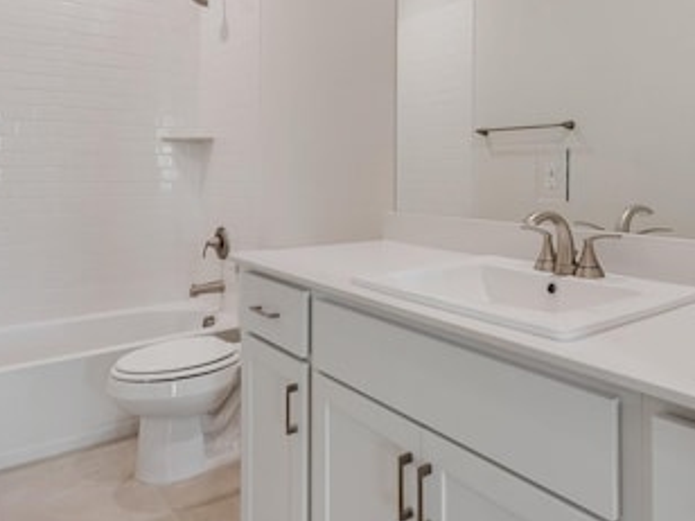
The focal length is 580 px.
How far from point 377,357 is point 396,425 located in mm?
123

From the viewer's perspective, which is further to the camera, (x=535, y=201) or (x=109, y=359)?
(x=109, y=359)

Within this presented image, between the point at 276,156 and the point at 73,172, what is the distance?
3.82 feet

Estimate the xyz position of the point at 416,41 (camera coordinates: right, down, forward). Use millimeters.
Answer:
(213, -676, 1675)

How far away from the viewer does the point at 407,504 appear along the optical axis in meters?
1.10

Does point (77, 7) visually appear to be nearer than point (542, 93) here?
No

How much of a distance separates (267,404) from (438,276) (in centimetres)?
57

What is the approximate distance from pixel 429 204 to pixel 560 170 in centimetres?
45

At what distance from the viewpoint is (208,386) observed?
2202 millimetres

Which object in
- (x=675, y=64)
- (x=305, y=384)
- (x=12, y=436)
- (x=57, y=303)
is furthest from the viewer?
(x=57, y=303)

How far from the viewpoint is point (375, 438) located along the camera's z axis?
3.86ft

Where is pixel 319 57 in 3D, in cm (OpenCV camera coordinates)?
(-11, -78, 211)

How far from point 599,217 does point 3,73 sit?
2.72 meters

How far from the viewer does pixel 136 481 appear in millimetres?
2308

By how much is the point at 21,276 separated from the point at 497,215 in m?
2.37

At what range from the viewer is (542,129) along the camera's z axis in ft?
4.58

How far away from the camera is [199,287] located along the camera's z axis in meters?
3.08

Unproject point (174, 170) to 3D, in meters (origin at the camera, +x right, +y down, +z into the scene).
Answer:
(-0.96, -0.52, 3.21)

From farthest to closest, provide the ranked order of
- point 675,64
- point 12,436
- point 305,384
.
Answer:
point 12,436
point 305,384
point 675,64

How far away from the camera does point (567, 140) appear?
1.34 m

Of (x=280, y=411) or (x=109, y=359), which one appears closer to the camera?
(x=280, y=411)

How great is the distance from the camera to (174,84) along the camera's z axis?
3137 millimetres

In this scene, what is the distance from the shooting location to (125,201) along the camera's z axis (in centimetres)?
309
